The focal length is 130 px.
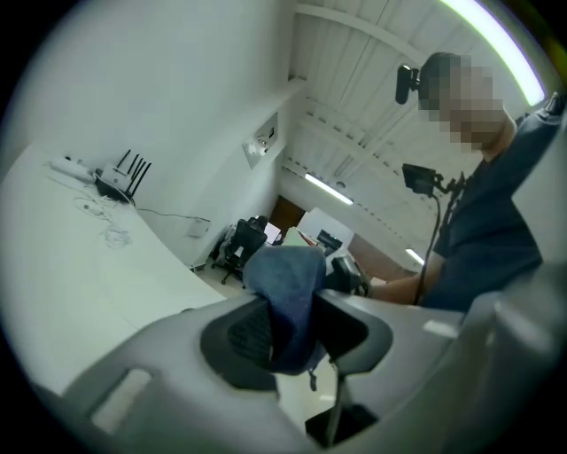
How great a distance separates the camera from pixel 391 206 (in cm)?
246.5

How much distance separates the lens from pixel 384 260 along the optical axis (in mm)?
3969

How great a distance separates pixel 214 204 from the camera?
1282mm

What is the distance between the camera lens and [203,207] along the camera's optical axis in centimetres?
113.5

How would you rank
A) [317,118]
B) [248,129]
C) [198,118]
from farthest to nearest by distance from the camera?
[317,118], [248,129], [198,118]

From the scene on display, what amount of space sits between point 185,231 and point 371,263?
499.7 cm

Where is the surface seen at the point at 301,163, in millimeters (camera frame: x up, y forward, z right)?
(1529, 3115, 313)

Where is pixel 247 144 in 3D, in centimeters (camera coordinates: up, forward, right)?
(79.1, 116.5, -40.6)

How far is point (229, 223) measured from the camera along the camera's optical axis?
1.987 metres

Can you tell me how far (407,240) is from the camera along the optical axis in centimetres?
308.5

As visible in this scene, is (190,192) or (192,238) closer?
(190,192)

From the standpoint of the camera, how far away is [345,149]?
5.810 feet

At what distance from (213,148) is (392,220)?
3765 millimetres

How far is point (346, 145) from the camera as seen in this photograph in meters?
1.753

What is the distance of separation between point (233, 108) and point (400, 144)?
199.3cm

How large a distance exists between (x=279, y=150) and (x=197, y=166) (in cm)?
134.5

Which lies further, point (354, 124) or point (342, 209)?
point (342, 209)

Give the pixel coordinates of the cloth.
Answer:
[286,283]
